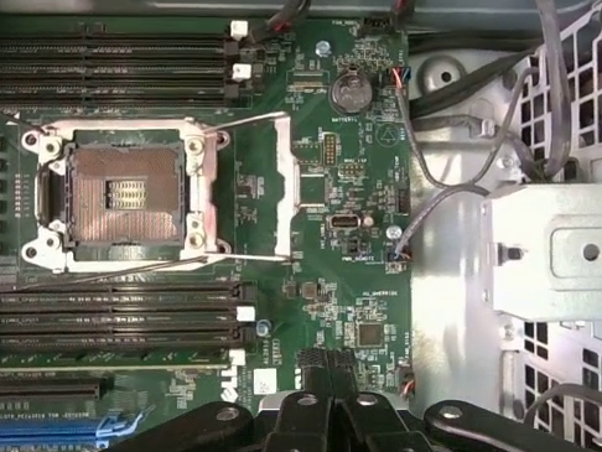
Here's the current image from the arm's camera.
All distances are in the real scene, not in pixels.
**Question:** Say how far the point at (31, 183) is from the point at (259, 83). Tell me briefly.
**Answer:** Looks like 12.5 cm.

**Question:** Can you tell how far the point at (491, 323) is from the camera? Tell me briefly.
**Answer:** Estimated at 27.0 cm.

**Question:** What's the distance to the point at (570, 374) from the camera position? Tell me briefly.
**Answer:** Roughly 21.8 cm.

**Question:** Find which of the point at (259, 83) and the point at (287, 165) lies farther from the camera. Tell me briefly.
**Answer:** My answer is the point at (259, 83).

**Question:** Depth of the point at (192, 140) from the viewer? Tell me briefly.
**Answer:** I'd estimate 24.1 cm.

